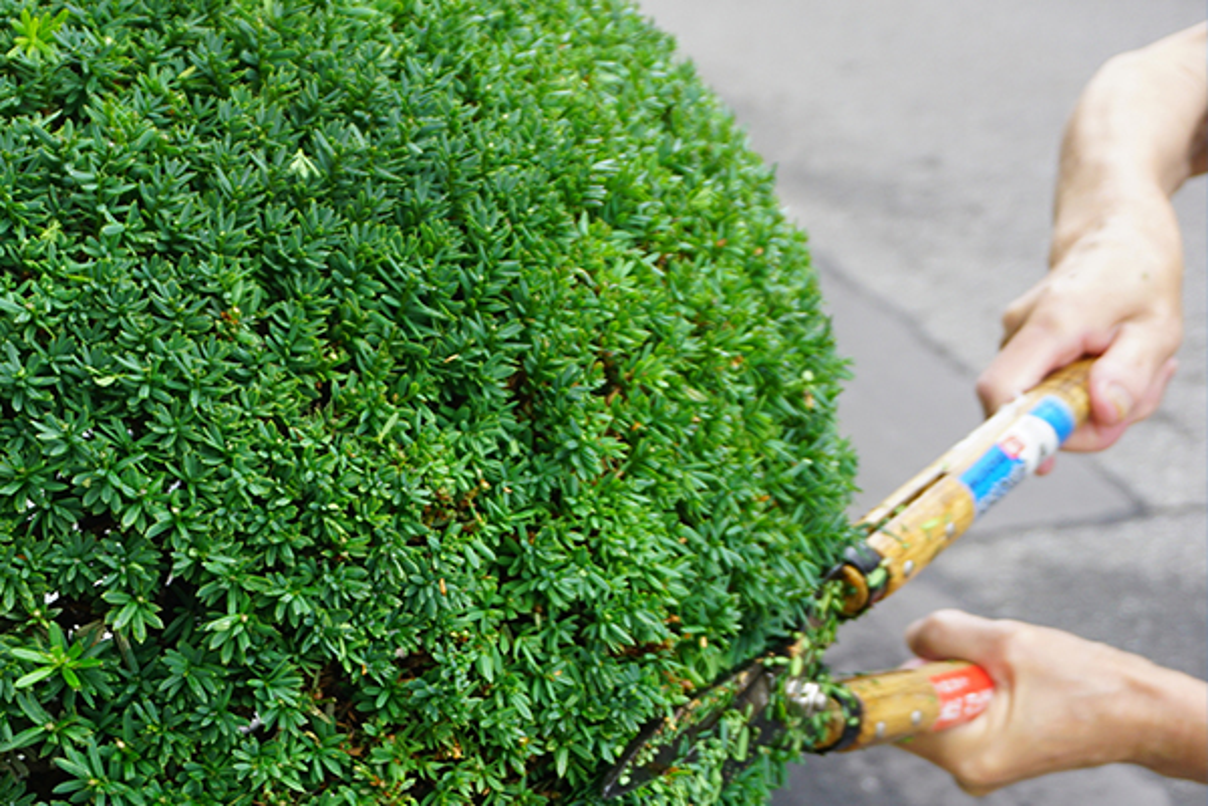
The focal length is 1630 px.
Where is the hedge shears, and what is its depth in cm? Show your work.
Location: (860, 589)
Endpoints: (619, 794), (1090, 359)
Size in pixels = sqrt((1090 - 619)^2 + (794 - 359)^2) = 641 px
Actual size ≈ 36.0 cm
Depth = focal length * actual size / size in pixels = 1630 * 36.0 / 641 = 91.5 cm
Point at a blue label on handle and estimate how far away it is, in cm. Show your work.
Location: (1019, 452)
Endpoints: (973, 496), (1068, 406)
Size in pixels = sqrt((1068 - 973)^2 + (496 - 406)^2) = 131 px
Actual size ≈ 7.7 cm
Depth = focal length * actual size / size in pixels = 1630 * 7.7 / 131 = 95.8 cm
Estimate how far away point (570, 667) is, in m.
0.763
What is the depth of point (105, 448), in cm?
69.2
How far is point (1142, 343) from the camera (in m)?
1.027
